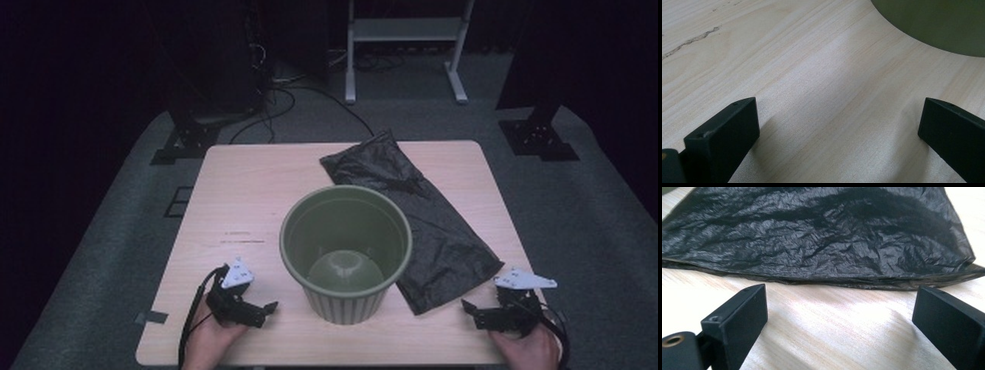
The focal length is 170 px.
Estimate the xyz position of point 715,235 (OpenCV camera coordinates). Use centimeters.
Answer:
(-9.4, -3.7, 14.3)

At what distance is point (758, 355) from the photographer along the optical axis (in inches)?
4.45

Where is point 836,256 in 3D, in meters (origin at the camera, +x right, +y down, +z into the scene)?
(0.010, -0.017, 0.130)

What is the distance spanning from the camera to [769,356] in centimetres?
11.3

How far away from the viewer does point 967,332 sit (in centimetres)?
6.2

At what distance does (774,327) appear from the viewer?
12.2 centimetres

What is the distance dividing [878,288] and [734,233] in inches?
5.11

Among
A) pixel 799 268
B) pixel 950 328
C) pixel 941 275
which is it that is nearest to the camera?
pixel 950 328

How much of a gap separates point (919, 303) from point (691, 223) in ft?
0.625

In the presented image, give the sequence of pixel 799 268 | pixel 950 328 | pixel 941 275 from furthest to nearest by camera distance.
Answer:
pixel 799 268 → pixel 941 275 → pixel 950 328

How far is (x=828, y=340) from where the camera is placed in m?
0.118

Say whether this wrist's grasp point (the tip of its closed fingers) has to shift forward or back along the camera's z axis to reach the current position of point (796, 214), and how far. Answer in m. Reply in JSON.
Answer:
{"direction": "forward", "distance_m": 0.028}

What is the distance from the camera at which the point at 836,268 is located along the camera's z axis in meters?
0.127

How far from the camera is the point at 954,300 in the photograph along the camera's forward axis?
0.071m

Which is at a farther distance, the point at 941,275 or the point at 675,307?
the point at 675,307

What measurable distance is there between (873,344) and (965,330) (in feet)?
0.205

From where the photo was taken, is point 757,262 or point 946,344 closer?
point 946,344

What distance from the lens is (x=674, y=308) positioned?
13.3 cm

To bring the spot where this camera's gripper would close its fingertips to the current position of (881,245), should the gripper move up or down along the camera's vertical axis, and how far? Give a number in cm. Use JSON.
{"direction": "up", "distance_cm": 3.3}

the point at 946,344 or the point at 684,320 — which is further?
the point at 684,320

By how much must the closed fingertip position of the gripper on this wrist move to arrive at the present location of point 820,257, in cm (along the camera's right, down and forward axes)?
(-1.1, -2.3, 1.8)

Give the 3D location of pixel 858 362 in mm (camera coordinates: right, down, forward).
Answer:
(24, 56, 111)

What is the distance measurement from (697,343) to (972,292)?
16.4 centimetres

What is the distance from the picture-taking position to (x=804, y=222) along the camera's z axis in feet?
0.441

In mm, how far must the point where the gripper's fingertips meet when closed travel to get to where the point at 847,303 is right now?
24

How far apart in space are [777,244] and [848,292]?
67 millimetres
